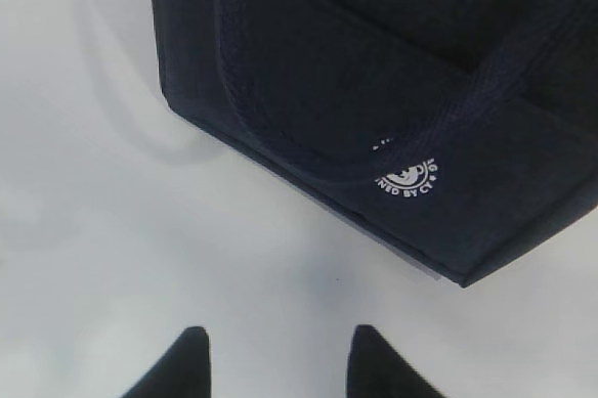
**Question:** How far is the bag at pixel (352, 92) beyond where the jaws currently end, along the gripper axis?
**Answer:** 13.2 cm

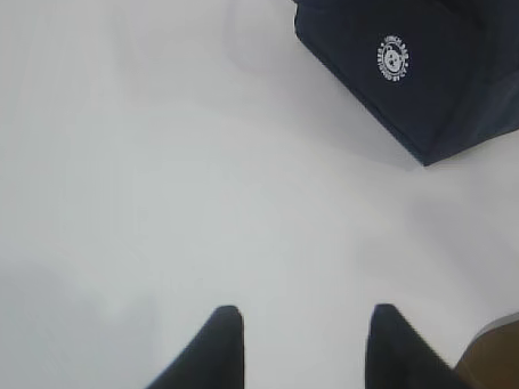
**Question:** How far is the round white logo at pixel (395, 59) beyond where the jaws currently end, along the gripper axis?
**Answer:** 33.9 cm

